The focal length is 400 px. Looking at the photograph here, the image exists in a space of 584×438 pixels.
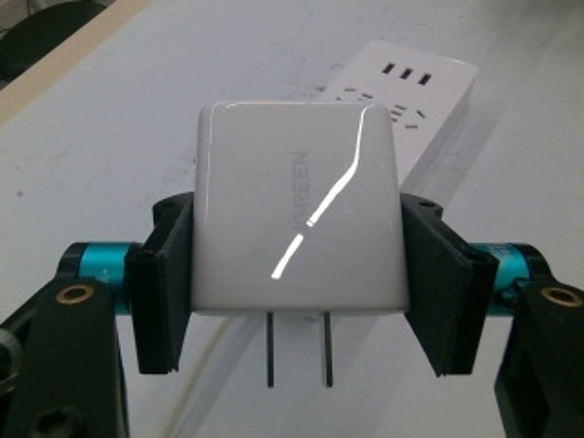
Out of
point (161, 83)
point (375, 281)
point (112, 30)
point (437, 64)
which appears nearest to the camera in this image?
point (375, 281)

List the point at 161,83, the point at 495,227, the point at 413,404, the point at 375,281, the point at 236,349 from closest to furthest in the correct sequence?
the point at 375,281 < the point at 413,404 < the point at 236,349 < the point at 495,227 < the point at 161,83

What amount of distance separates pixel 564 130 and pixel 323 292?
0.284 m

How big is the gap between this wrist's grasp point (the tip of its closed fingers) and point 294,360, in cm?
12.6

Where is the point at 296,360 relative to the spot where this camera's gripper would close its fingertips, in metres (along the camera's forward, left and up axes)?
(0.105, -0.003, -0.070)

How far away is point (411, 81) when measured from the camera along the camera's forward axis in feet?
0.955

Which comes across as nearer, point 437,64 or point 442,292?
point 442,292

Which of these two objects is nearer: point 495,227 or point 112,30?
point 495,227

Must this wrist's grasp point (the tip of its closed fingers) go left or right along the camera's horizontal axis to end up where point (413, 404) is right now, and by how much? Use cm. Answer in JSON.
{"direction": "right", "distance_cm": 6.1}

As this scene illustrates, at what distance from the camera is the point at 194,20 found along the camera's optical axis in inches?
16.67

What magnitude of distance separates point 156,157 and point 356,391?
226 millimetres

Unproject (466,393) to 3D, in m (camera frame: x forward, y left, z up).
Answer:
(0.205, -0.086, -0.087)

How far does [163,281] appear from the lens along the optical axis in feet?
0.239

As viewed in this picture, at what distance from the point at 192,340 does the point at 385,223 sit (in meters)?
0.171

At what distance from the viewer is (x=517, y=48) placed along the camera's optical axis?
346mm

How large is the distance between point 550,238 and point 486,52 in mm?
183

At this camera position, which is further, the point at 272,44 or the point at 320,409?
the point at 272,44

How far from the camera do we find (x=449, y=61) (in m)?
0.299

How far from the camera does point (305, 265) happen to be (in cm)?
9.2

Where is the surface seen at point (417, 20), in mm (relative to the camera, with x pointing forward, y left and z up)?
(382, -117, 187)

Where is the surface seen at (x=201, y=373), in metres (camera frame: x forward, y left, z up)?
(0.218, 0.051, -0.086)

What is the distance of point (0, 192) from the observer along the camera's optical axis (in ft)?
1.016

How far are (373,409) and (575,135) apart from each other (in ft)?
0.768

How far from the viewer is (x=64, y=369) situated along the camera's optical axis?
0.051 meters

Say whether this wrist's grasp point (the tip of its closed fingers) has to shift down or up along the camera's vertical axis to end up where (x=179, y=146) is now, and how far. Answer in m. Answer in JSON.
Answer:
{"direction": "up", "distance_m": 0.067}

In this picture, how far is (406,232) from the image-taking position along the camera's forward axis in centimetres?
9.6

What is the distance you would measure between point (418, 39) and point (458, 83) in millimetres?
105
